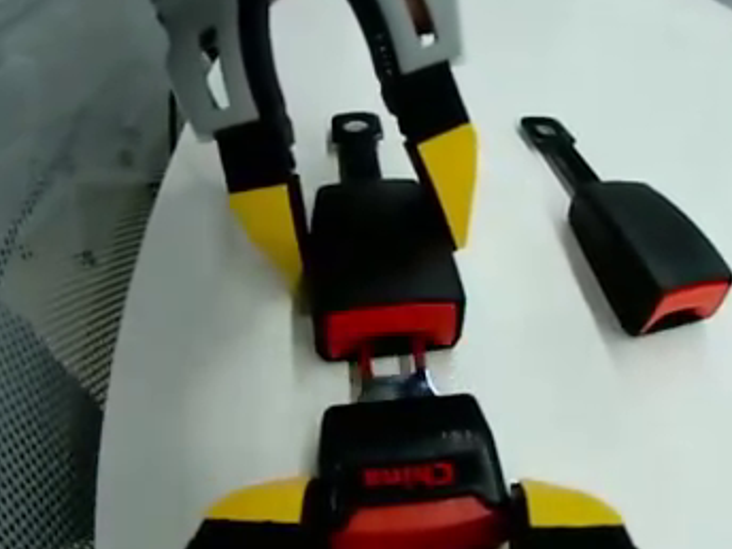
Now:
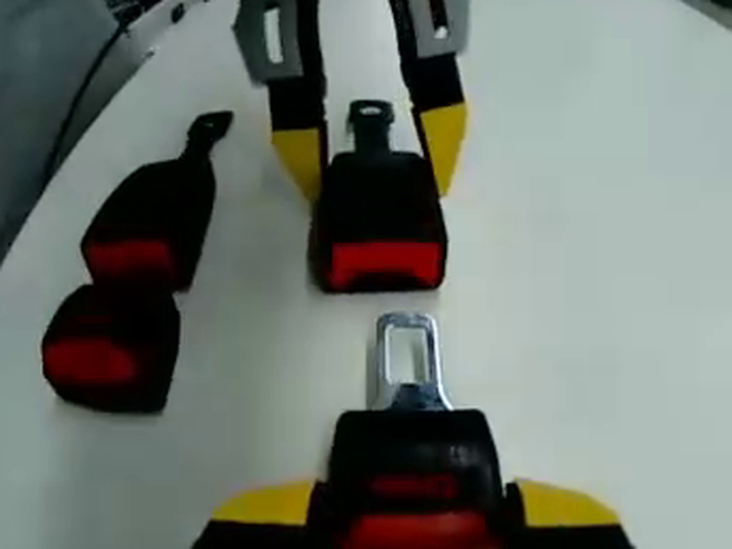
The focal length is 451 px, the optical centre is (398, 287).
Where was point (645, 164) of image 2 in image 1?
out of view
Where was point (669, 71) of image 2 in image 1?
[731, 71]
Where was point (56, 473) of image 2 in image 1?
out of view
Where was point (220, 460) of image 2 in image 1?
out of view
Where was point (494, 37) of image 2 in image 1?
[585, 37]
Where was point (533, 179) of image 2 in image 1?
[708, 200]
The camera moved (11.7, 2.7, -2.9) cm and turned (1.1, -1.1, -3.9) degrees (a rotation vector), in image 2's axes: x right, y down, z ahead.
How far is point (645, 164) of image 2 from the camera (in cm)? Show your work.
Same point in image 1: out of view, so can't triangulate
Depth by eye ≈ 27.5 cm
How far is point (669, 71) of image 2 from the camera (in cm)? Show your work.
Same point in image 1: (731, 71)
Lens distortion: too large to triangulate
Depth by eye ≈ 43.2 cm
